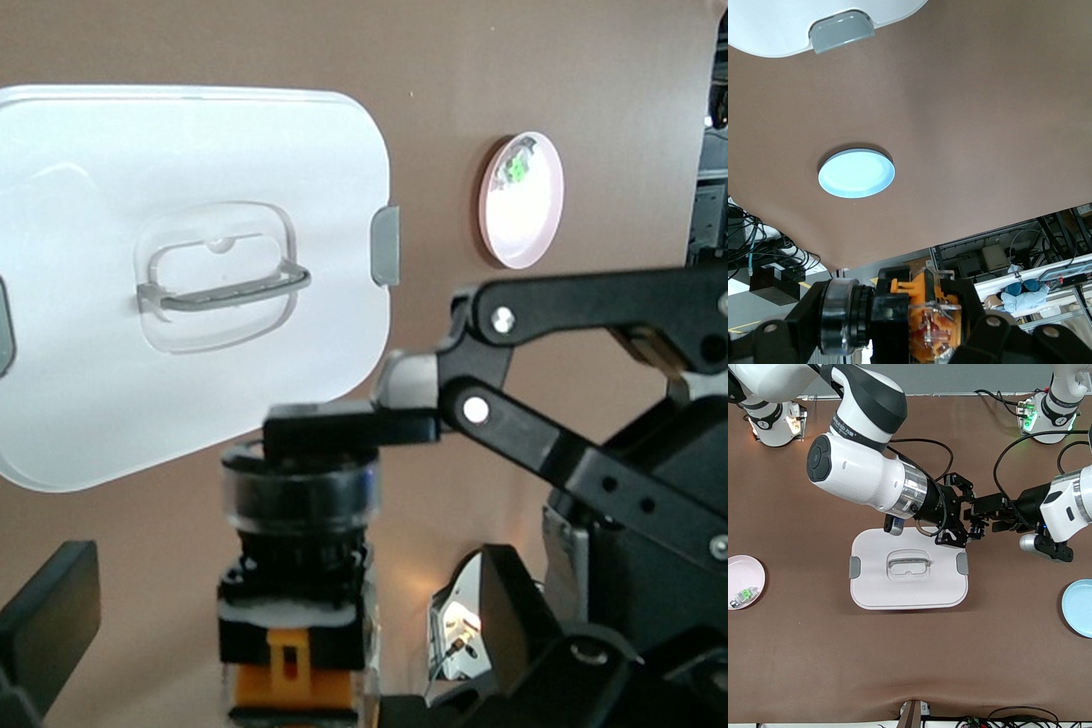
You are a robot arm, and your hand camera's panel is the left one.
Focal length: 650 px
Guess how far the box at (126, 195) is from the lens. [m]
0.375 meters

Side of the box at (126, 195) with respect to the end effector: left or right?
left

Move the jaws to point at the switch at (295, 596): how far each way, in m?
right by 0.002 meters, down by 0.000 meters

